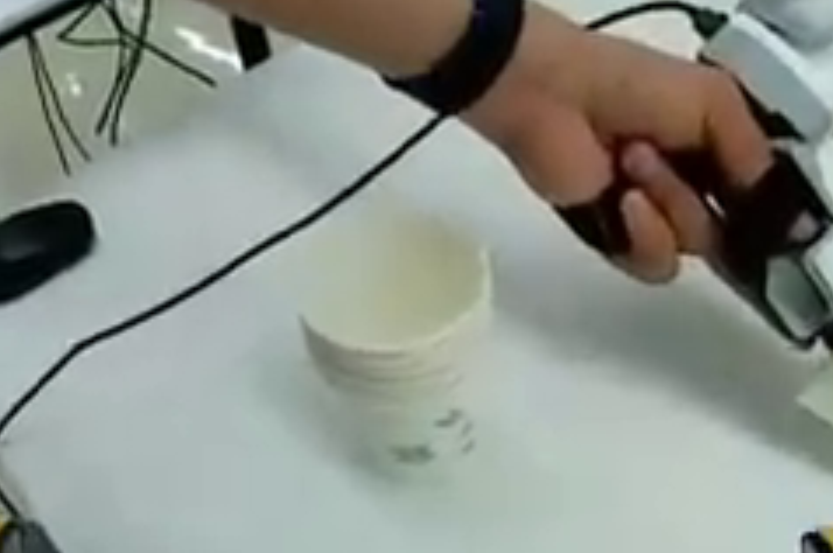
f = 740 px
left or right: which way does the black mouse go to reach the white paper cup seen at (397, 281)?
right

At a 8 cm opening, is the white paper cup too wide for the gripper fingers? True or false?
false

